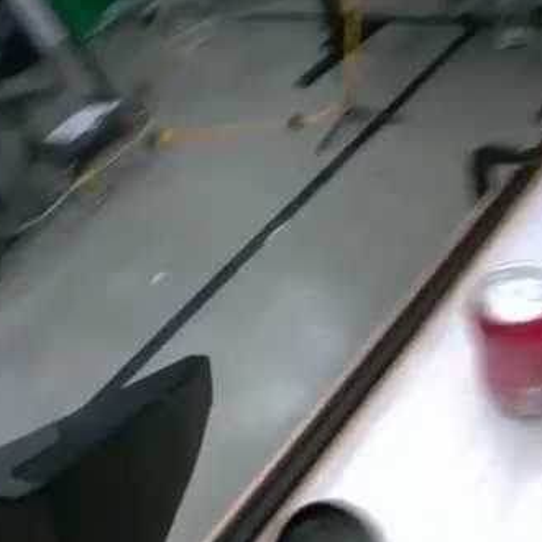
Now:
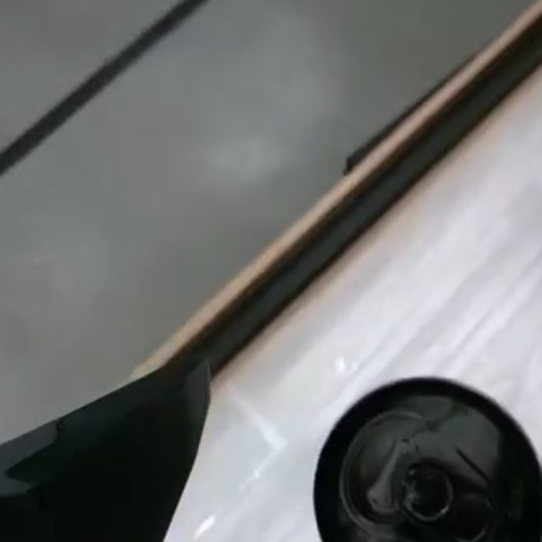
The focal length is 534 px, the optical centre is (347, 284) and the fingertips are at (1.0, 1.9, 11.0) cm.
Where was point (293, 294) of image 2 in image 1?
[288, 489]
